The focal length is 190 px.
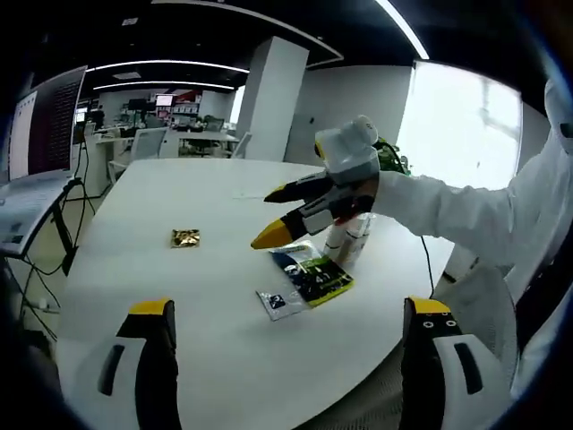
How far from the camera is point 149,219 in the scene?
369 millimetres

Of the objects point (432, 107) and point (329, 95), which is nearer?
point (432, 107)

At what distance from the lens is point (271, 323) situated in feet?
0.776

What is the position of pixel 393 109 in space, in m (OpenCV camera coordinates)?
(1.506, -1.527, 2.150)

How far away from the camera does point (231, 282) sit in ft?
0.945

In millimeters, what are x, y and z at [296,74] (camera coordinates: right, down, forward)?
(113, -2339, 2544)

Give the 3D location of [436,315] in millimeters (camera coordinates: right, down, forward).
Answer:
(76, 52, 65)

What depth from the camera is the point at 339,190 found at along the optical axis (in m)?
0.221

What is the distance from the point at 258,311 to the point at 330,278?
0.517 feet

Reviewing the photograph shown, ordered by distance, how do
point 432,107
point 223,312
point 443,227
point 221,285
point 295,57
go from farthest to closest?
point 295,57 > point 432,107 > point 221,285 > point 223,312 > point 443,227

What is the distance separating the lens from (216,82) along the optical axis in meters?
4.774

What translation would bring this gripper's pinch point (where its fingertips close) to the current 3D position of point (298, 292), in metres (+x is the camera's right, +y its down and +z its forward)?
(0.017, 0.081, 0.177)

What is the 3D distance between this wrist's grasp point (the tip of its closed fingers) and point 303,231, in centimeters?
9.3

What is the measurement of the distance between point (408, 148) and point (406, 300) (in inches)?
107.72

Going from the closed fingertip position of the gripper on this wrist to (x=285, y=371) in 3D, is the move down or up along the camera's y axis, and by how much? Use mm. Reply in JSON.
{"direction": "down", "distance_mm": 140}

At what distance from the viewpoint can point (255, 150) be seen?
290.4cm

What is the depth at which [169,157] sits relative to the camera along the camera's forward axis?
6.264 ft

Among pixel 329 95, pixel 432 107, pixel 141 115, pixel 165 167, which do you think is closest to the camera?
pixel 165 167

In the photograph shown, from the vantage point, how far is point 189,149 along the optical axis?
3.327 meters

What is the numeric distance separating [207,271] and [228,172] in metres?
0.631

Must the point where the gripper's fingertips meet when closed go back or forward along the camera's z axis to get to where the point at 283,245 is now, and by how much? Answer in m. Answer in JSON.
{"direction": "forward", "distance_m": 0.086}

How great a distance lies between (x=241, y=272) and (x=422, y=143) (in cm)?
267.6

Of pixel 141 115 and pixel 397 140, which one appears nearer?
pixel 397 140

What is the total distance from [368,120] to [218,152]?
3.601m

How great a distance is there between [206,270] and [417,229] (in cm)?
33.8

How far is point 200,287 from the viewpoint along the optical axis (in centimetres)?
26.0

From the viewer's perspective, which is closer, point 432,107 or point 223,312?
point 223,312
